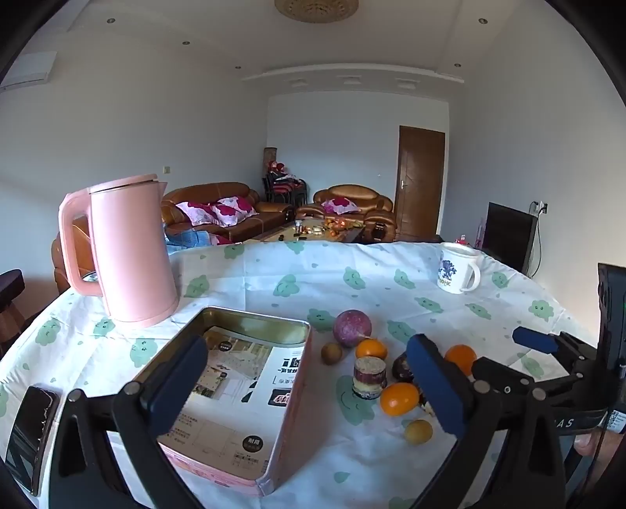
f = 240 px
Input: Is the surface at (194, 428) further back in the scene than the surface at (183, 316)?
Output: No.
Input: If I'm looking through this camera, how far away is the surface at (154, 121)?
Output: 1968mm.
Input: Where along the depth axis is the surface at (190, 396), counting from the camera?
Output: 210mm.
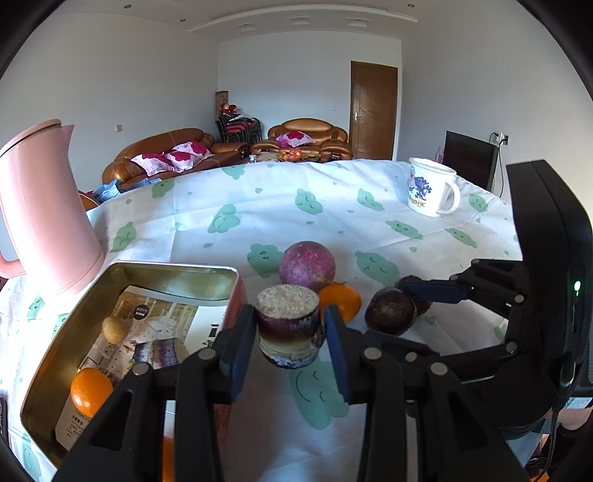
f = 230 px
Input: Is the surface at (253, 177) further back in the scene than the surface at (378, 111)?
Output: No.
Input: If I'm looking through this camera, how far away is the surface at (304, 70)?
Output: 3123mm.
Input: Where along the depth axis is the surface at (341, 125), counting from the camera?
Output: 3616mm.
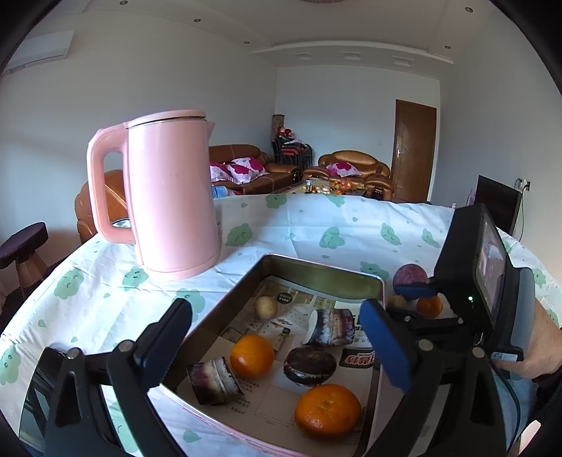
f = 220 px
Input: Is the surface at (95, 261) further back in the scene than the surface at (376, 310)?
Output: Yes.
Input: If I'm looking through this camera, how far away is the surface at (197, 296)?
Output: 256mm.
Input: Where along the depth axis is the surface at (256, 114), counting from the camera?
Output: 3642mm.
